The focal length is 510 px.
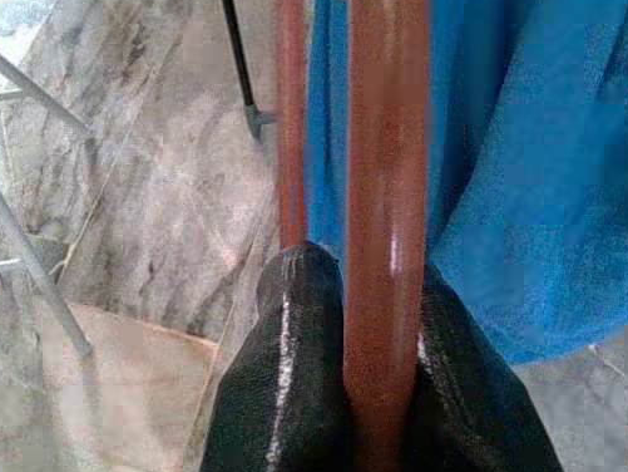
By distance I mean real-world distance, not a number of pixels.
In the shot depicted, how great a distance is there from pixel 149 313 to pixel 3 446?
0.936 ft

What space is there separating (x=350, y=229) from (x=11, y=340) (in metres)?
0.917

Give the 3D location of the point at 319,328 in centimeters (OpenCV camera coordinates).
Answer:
(0.1, 1.2, 6.7)

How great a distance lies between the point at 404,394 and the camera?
2.42 inches

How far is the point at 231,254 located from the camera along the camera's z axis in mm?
852

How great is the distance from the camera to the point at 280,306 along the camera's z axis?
0.228ft

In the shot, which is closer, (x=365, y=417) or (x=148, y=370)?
(x=365, y=417)

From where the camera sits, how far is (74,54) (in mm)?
1033

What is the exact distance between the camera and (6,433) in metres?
0.762

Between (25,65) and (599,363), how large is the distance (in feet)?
3.852

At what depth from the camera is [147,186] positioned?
0.909 meters

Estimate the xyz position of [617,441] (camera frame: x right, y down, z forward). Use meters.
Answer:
(0.429, 0.290, 0.732)

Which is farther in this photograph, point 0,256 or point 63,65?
point 63,65

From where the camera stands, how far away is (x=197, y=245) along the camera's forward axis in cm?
86.1

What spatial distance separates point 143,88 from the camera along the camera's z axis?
3.250 ft

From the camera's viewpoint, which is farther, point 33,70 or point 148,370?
point 33,70

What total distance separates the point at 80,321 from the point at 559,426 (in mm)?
749
